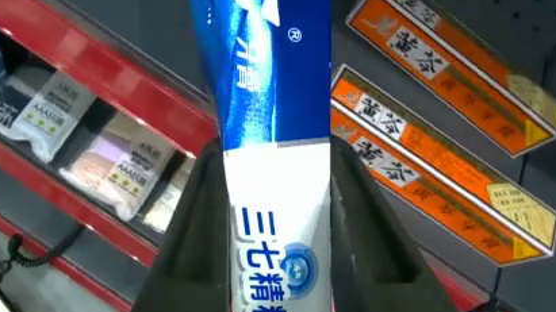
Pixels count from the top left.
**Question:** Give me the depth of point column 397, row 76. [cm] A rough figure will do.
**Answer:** About 40 cm.

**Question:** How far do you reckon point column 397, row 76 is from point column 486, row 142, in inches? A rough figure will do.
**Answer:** Looks like 4 in.

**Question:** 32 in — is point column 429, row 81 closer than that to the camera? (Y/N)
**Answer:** Y

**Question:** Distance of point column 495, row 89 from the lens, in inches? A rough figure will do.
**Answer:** That's 15 in.

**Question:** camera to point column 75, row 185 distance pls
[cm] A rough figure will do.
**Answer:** The depth is 66 cm.

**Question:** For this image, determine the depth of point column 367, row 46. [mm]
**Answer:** Depth: 403 mm.

